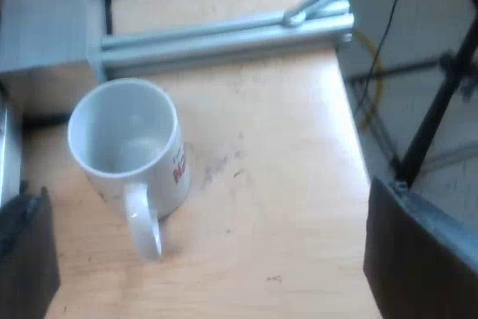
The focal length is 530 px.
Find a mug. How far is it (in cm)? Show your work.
Position in the image: (126, 148)
Opposite edges: (94, 89), (177, 207)
Apparent span = sqrt((177 - 94)^2 + (207 - 89)^2) = 144 px
Physical span: about 12.2 cm
Depth = focal length * physical span / apparent span = 530 * 12.2 / 144 = 44.9 cm
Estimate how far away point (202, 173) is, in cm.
46.8
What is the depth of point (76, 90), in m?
0.47
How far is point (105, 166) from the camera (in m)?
0.44
